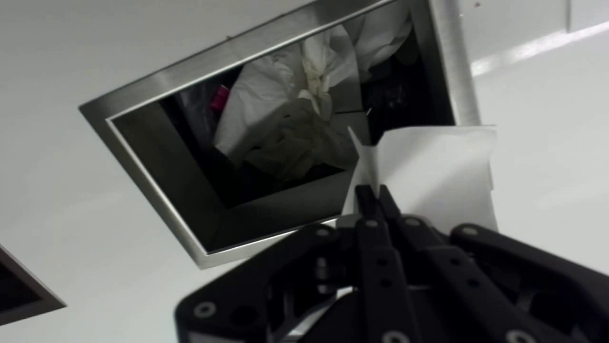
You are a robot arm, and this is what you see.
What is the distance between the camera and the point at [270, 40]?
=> The point at [270, 40] sits 9.5 inches from the camera.
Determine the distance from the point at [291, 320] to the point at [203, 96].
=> The point at [203, 96] lies at a distance from the point at [291, 320] of about 16.2 inches.
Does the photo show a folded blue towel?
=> nope
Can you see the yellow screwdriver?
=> nope
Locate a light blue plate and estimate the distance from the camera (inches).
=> There isn't a light blue plate in this view.
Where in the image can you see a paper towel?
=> [437, 176]
